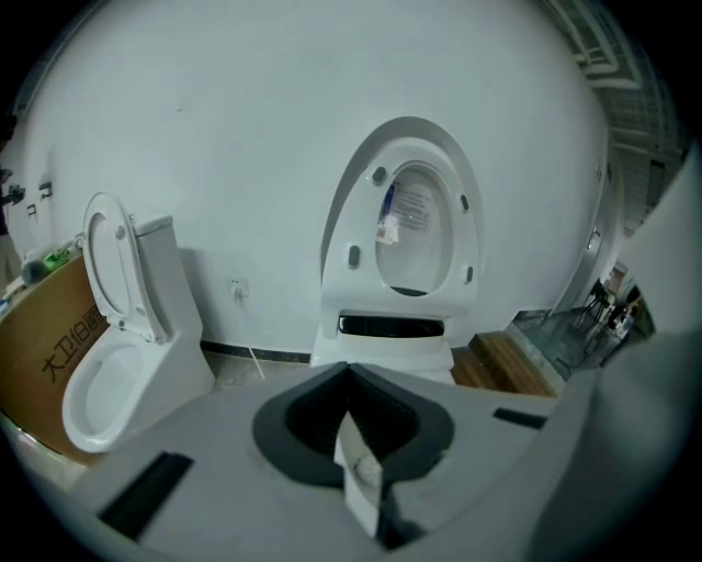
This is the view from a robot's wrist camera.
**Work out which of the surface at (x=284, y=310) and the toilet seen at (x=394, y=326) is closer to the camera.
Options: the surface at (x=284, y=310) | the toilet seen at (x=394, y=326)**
the toilet seen at (x=394, y=326)

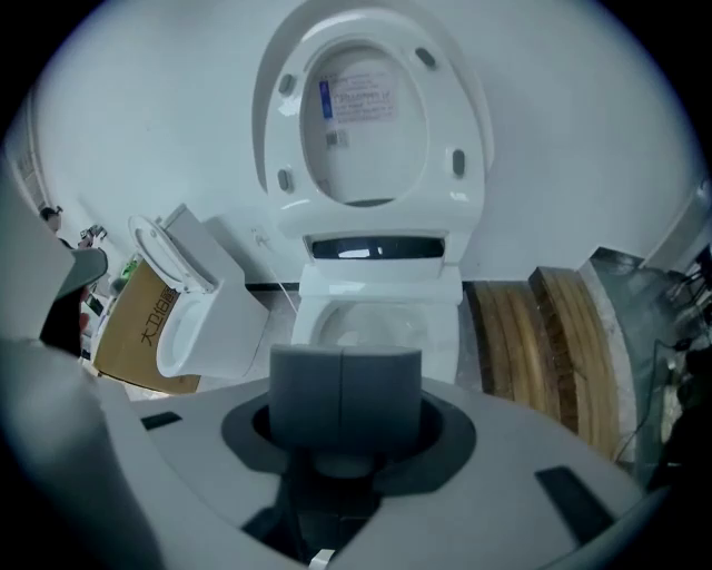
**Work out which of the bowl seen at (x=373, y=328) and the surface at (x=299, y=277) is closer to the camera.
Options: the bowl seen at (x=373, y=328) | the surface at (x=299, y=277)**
the bowl seen at (x=373, y=328)

